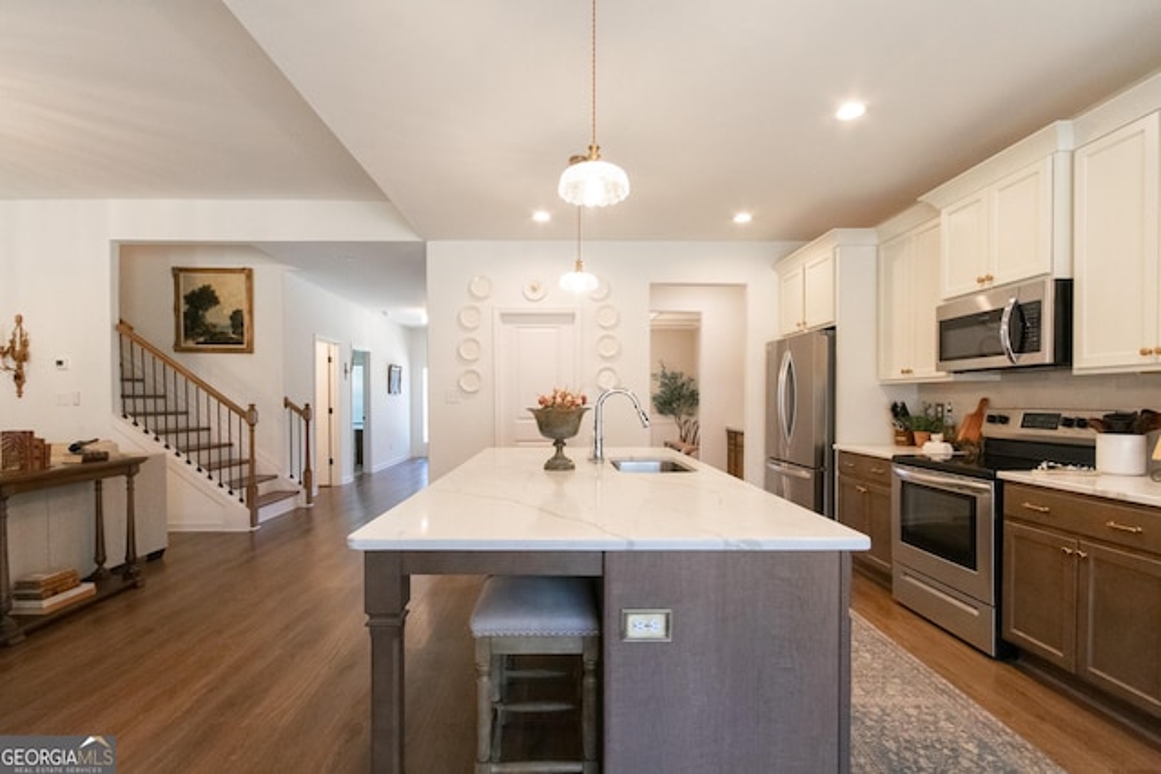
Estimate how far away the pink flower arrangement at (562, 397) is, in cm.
232.0
